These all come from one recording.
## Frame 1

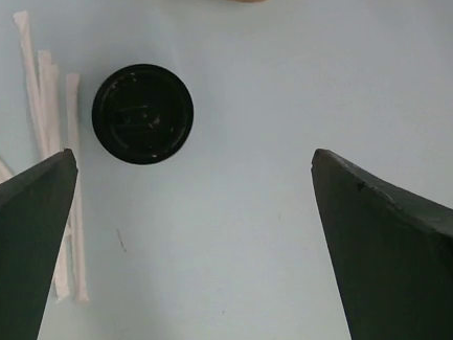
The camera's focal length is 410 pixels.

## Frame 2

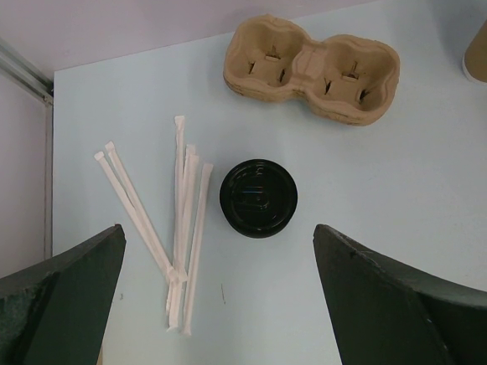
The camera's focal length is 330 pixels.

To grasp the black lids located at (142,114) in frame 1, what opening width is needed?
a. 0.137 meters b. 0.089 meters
b.
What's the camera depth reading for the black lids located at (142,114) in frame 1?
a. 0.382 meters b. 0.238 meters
a.
